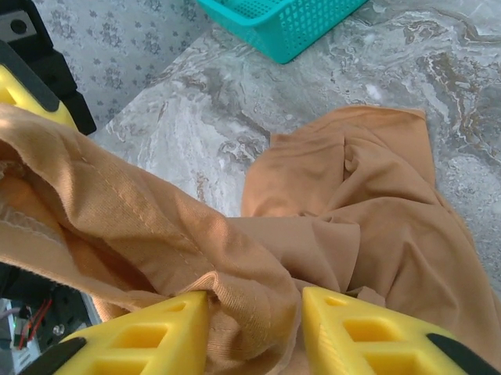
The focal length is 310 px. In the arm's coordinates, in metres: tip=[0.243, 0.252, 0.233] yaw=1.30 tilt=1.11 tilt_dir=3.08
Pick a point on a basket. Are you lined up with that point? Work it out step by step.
Basket: pixel (280, 27)
Spot straight below the gripper: (255, 303)
Offset right in the picture ≈ -0.005 m (measured in the arm's xy plane; from this camera angle, the point appears right of the landing spot)
Offset up in the picture ≈ 0.401 m
Picture right, in the arm's axes = (cos(yaw), sin(yaw)) = (cos(1.30), sin(1.30)) = (0.267, 0.964)
Picture up, in the arm's axes = (-sin(yaw), cos(yaw)) = (-0.964, 0.267)
Move = offset right × picture right + offset up × picture up = -0.005 × (0.267, 0.964) + 0.401 × (-0.964, 0.267) = (-0.388, 0.102) m
New position = tip + move = (0.243, 0.252) + (-0.388, 0.102) = (-0.145, 0.354) m
Distance to move = √((-0.388)² + 0.102²) = 0.401 m
Lined up (within 0.02 m)? 0.401 ≥ 0.02, so no
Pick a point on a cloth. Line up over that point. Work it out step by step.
Cloth: pixel (345, 214)
Spot straight below the gripper: (255, 303)
Offset right in the picture ≈ 0.023 m
Offset up in the picture ≈ 0.120 m
Picture right, in the arm's axes = (cos(yaw), sin(yaw)) = (cos(1.30), sin(1.30)) = (0.267, 0.964)
Picture up, in the arm's axes = (-sin(yaw), cos(yaw)) = (-0.964, 0.267)
Move = offset right × picture right + offset up × picture up = 0.023 × (0.267, 0.964) + 0.120 × (-0.964, 0.267) = (-0.110, 0.054) m
New position = tip + move = (0.243, 0.252) + (-0.110, 0.054) = (0.133, 0.306) m
Distance to move = √((-0.110)² + 0.054²) = 0.123 m
Lined up before moving (within 0.02 m)? 0.123 ≥ 0.02, so no
